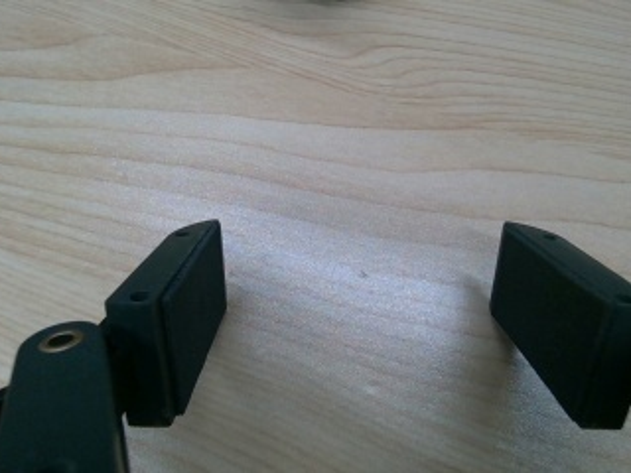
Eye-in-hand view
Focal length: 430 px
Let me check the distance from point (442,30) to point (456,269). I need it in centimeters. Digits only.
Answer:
9.5
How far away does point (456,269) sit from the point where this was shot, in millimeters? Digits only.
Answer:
116
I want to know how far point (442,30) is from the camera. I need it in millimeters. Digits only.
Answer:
158
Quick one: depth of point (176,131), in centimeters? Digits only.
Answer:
13.6
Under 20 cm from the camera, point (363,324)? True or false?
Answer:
true
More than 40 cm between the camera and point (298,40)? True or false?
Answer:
false
